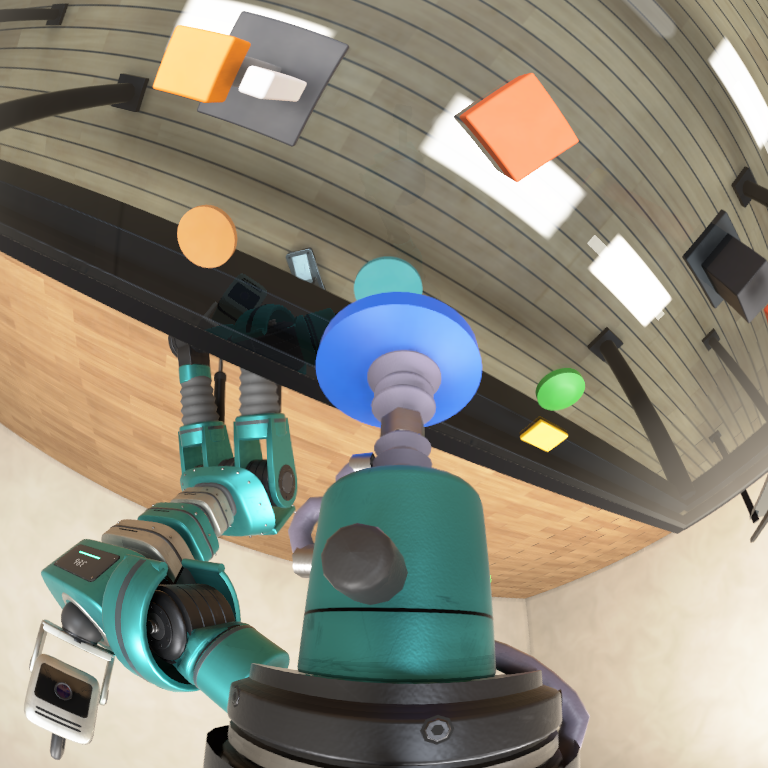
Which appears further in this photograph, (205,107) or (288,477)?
(288,477)

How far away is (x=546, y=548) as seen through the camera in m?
2.76

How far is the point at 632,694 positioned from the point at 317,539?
4.76 m

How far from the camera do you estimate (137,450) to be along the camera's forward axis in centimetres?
200.3

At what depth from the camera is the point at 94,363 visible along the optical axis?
1.47 m

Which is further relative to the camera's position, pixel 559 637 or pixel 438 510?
pixel 559 637

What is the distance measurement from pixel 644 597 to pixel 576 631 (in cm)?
102.0

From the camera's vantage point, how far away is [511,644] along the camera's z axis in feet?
11.80

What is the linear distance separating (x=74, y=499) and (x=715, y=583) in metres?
6.32

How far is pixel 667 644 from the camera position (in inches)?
83.68

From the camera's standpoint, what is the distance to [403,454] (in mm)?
88

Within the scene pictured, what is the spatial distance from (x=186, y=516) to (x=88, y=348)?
1.56m

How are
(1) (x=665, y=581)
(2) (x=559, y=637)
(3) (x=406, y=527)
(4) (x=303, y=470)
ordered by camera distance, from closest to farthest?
(3) (x=406, y=527), (4) (x=303, y=470), (1) (x=665, y=581), (2) (x=559, y=637)

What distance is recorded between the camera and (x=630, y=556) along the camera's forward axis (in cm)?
314.4

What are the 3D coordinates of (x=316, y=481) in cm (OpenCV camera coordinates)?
(-40.3, 58.1, 203.3)

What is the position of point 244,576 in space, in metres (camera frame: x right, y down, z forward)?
(-1.318, 1.819, 2.829)

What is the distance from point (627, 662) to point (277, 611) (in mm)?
3857

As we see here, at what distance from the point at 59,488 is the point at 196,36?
386.4cm

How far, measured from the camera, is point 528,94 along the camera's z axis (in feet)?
0.54

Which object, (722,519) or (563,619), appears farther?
(563,619)

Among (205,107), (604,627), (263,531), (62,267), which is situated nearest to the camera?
(205,107)

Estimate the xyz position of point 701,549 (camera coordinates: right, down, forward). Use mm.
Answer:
(3341, 1742, 2363)

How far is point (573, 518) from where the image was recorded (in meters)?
2.34
